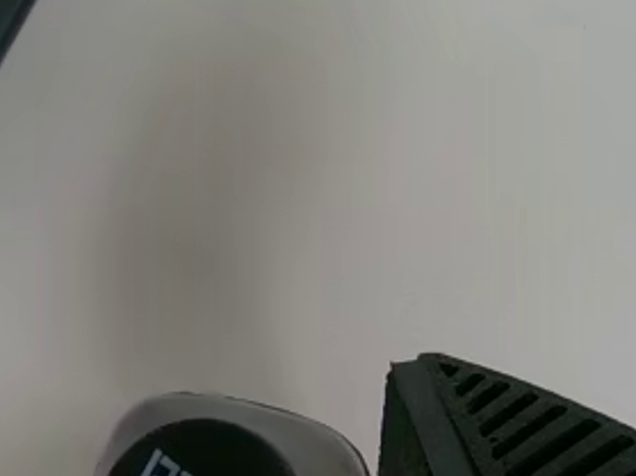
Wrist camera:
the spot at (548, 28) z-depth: 38.0cm
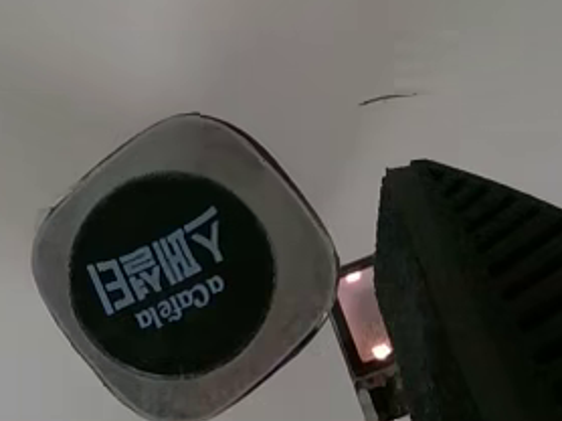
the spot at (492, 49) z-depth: 31.9cm
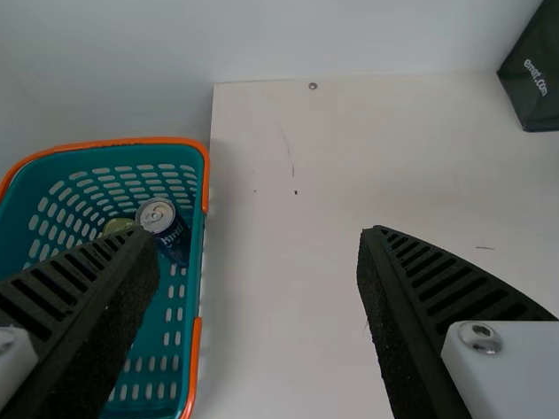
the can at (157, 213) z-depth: 47.2cm
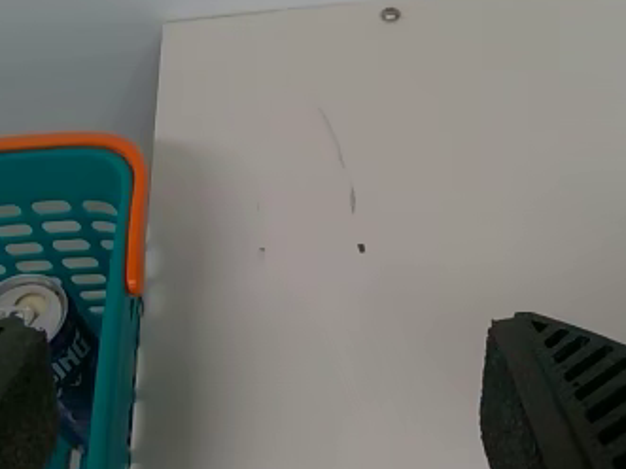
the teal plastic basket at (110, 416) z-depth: 31.7cm
